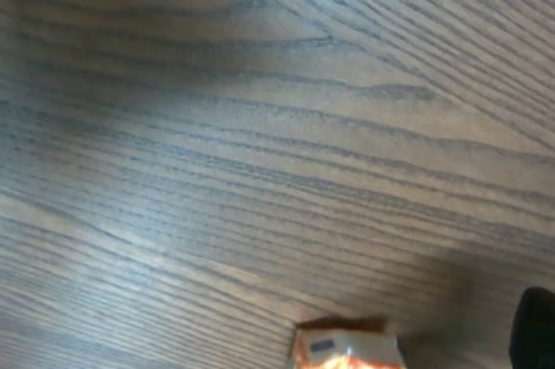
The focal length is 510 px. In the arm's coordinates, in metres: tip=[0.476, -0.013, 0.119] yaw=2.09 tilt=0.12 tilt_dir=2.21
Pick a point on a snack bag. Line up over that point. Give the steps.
Snack bag: at (346, 363)
Where the gripper would land: (198, 88)
Error right in the image: about 0.071 m
Error up in the image: about -0.142 m
Image right, in the arm's axes = (cos(yaw), sin(yaw)) = (cos(2.09), sin(2.09)) = (-0.496, 0.868)
Image up, in the arm's axes = (-sin(yaw), cos(yaw)) = (-0.868, -0.496)
Move = error right * image right + error up * image up = 0.071 * (-0.496, 0.868) + (-0.142) * (-0.868, -0.496) = (0.088, 0.132) m
Goal = tip + move = (0.476, -0.013) + (0.088, 0.132) = (0.564, 0.119) m
Length of the move = sqrt(0.088^2 + 0.132^2) = 0.159 m
Lined up before the move (within 0.02 m)? 0.159 >= 0.02, so no
